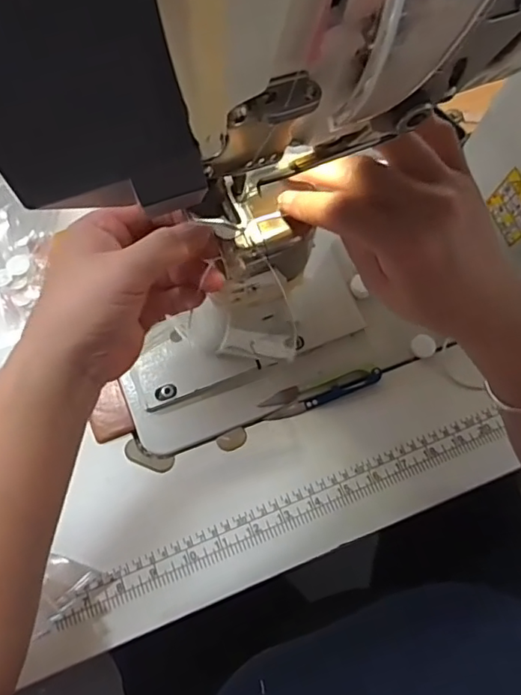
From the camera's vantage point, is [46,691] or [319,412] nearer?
[319,412]

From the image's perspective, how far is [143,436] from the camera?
44.7 cm

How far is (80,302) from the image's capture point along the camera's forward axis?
0.262 metres

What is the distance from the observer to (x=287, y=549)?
1.364ft

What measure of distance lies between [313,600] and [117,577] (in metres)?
0.287

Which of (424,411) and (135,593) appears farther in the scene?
(424,411)

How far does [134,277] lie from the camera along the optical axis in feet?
0.893

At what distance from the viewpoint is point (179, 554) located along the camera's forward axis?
16.34 inches

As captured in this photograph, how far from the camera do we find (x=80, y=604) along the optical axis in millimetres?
399

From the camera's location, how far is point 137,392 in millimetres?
452

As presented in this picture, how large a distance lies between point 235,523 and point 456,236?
27.0cm

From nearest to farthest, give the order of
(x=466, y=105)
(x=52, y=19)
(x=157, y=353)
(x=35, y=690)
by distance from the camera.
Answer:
(x=52, y=19) < (x=157, y=353) < (x=466, y=105) < (x=35, y=690)

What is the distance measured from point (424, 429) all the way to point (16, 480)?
31.2 centimetres

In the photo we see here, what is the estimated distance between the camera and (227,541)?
1.370 ft

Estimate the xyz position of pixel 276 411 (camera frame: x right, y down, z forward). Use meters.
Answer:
(0.013, 0.053, 0.454)

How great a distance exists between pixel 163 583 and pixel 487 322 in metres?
0.294

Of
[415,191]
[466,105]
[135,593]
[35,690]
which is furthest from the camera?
[35,690]

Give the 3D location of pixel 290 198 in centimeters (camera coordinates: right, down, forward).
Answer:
(1.6, -8.0, 29.7)

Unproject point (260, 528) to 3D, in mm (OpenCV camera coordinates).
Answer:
(0, 138, 421)

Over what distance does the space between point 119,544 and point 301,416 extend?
0.172 metres

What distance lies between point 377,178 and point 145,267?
12.2cm

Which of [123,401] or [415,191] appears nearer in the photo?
[415,191]

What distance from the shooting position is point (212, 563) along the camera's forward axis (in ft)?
1.355
